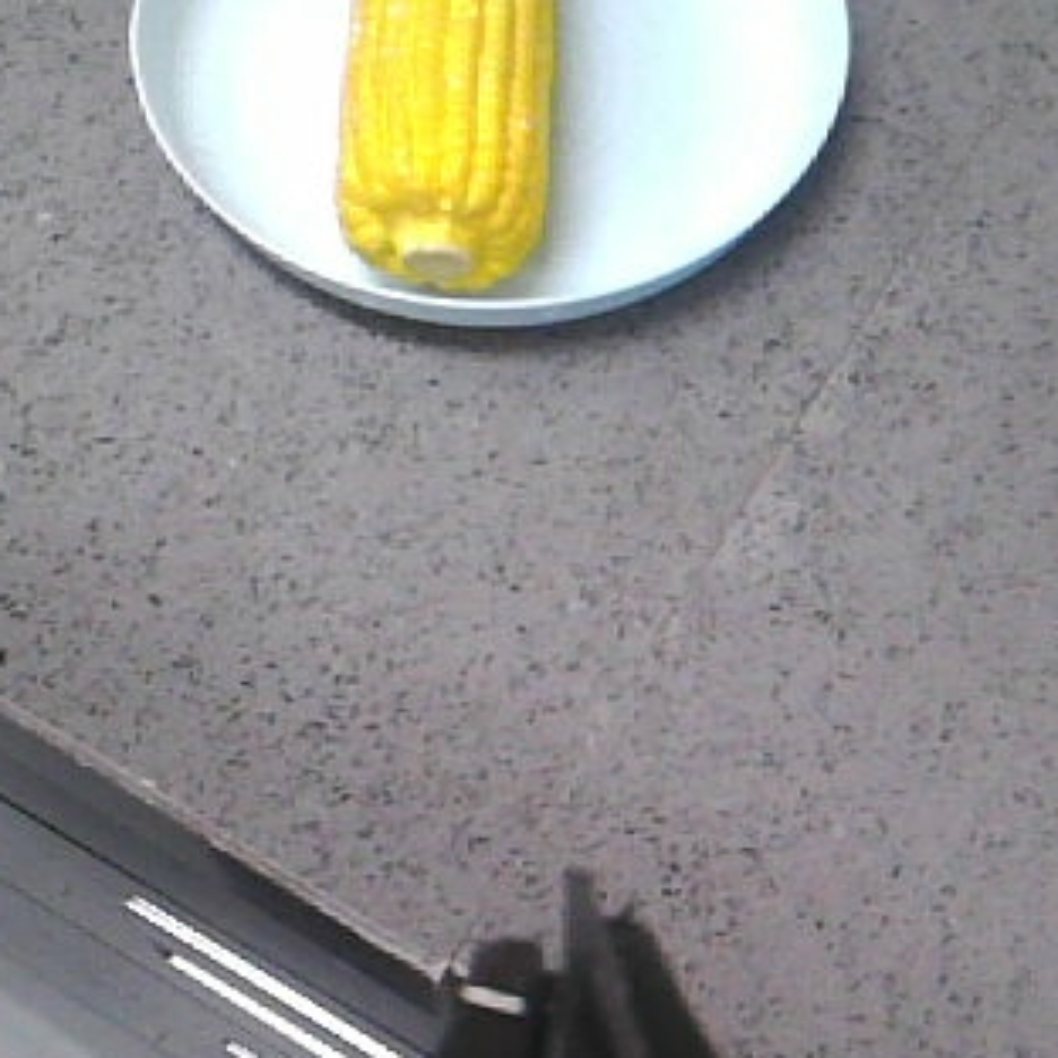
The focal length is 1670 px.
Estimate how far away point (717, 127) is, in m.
0.438
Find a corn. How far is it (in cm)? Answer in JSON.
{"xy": [452, 32], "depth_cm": 39.1}
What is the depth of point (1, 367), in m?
0.402
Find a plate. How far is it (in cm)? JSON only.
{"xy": [700, 86], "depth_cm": 44.6}
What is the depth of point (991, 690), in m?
0.371
